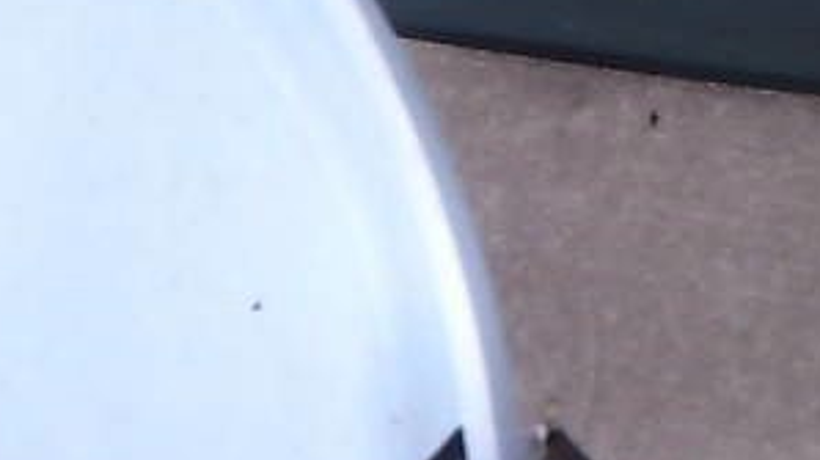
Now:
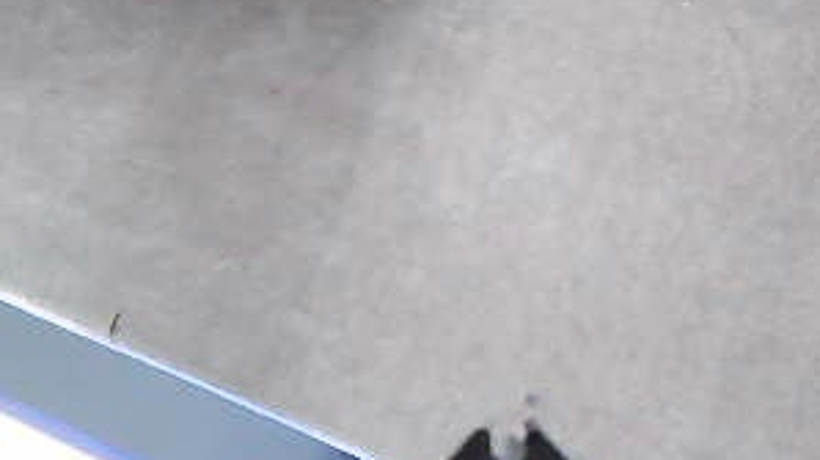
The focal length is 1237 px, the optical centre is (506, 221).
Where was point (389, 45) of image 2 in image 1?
hidden
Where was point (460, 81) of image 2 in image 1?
hidden
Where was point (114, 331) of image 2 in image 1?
out of view
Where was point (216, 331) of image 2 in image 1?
out of view
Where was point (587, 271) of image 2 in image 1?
out of view
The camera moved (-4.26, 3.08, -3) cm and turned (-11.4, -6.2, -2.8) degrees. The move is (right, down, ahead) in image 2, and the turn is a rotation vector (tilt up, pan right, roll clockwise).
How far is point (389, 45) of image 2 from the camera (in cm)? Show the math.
Same point in image 1: hidden, so can't triangulate
Depth ≈ 43.3 cm
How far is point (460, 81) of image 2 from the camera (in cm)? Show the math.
Same point in image 1: hidden, so can't triangulate
Depth ≈ 42.1 cm
